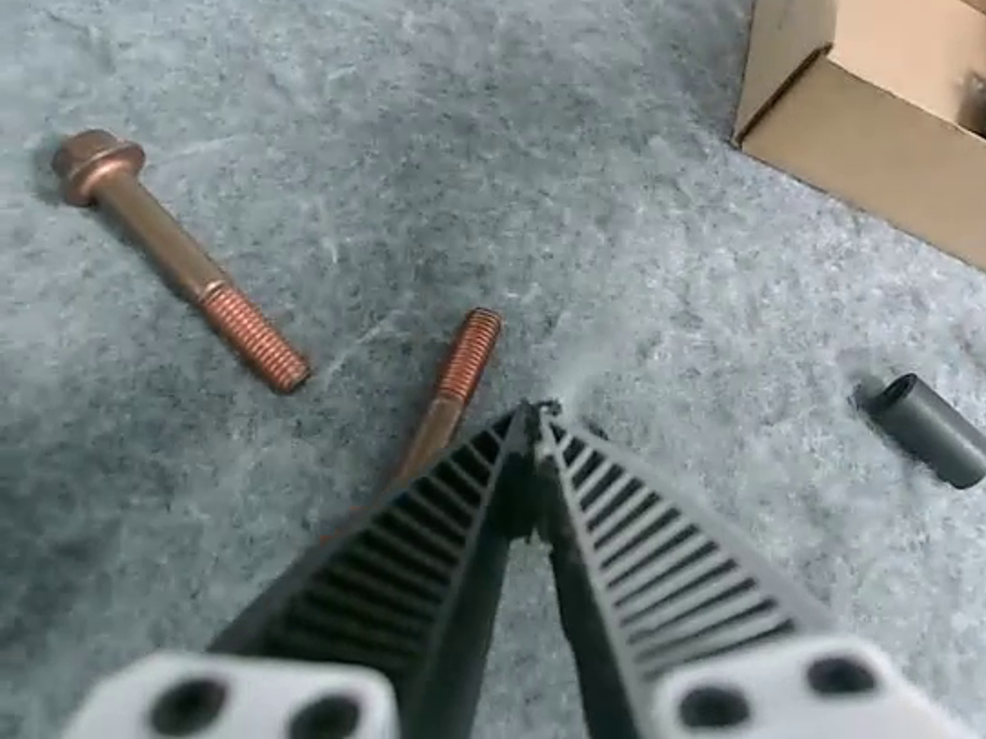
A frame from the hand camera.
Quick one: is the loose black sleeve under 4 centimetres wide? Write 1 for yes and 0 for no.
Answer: 1
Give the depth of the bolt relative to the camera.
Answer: It's 19.9 centimetres away.
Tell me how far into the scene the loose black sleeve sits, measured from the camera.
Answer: It's roughly 24.3 centimetres from the lens.
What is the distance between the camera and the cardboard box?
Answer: It's 27.8 centimetres away.
